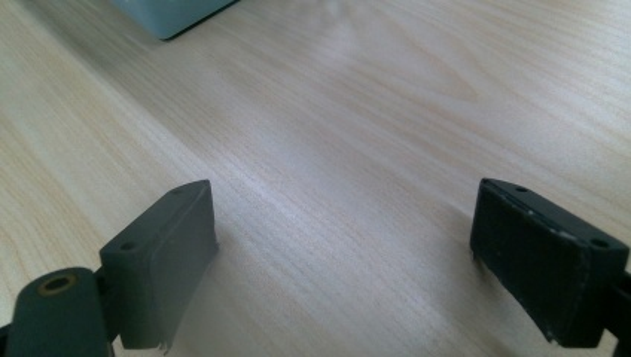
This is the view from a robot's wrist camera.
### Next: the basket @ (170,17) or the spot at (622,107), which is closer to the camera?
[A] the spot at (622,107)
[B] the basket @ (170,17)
A

